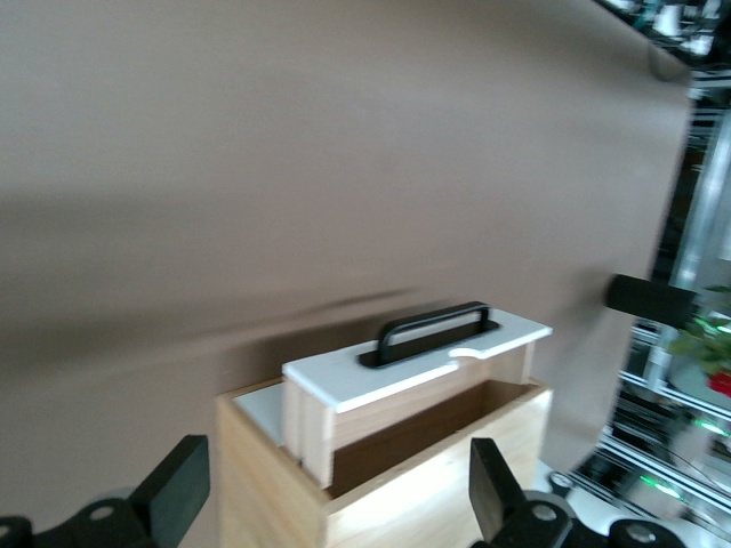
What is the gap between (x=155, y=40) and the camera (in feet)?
1.163

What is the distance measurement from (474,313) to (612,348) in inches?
42.55

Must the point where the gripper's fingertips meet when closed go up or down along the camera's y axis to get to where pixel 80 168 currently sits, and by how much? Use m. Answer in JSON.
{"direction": "up", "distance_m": 0.149}

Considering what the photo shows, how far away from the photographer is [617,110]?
0.933 metres

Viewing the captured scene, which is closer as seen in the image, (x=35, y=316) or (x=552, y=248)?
(x=35, y=316)

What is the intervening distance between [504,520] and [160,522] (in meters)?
0.090

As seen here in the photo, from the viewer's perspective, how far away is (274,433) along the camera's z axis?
1.412ft

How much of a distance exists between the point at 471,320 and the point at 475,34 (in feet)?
1.272

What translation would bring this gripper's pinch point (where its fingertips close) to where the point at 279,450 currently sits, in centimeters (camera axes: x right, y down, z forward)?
(-7.2, 9.6, 24.2)

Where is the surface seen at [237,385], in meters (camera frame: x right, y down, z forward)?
(-0.148, 0.119, 0.496)

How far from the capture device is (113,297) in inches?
15.16

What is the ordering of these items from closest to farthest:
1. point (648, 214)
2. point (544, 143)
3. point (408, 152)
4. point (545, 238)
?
point (408, 152) → point (544, 143) → point (545, 238) → point (648, 214)

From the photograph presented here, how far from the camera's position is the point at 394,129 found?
0.544m

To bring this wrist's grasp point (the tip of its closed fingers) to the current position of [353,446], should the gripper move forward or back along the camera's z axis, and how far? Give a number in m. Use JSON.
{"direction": "forward", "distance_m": 0.286}

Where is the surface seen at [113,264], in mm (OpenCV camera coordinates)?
(-219, -13, 378)

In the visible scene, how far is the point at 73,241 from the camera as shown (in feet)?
1.160

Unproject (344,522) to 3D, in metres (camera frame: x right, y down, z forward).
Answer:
(-0.020, 0.193, 0.349)

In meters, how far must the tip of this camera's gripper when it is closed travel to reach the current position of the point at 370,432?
0.313

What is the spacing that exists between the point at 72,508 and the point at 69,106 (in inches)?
14.04

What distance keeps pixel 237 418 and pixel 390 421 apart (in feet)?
0.522

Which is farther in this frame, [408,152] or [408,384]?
[408,152]

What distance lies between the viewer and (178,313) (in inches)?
16.87

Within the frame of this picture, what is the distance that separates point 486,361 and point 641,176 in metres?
0.858

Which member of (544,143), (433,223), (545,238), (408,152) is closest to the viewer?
(408,152)

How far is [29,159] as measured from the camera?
0.322 m

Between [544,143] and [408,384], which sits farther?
[544,143]

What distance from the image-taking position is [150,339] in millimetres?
417
